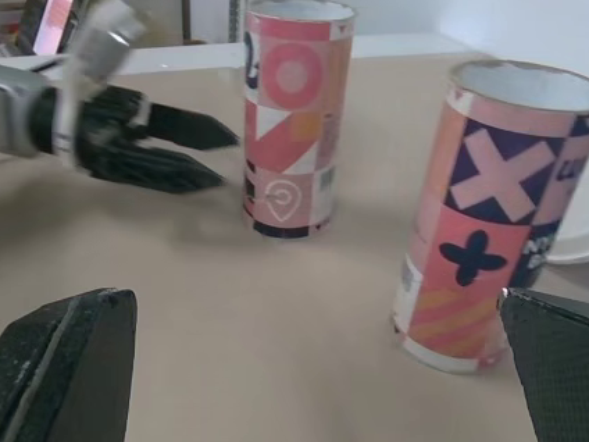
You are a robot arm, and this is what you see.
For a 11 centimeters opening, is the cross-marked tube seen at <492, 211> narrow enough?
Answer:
Yes
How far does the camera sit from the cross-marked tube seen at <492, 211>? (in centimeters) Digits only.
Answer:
23.5
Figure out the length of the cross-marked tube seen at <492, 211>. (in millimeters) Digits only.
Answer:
155
